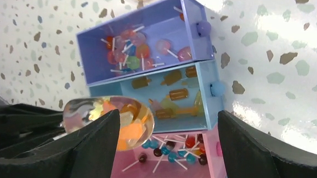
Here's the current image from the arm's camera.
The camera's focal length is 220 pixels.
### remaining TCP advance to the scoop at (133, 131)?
It's 1.7 cm.

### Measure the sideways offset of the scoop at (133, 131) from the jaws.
That's 3.3 cm left.

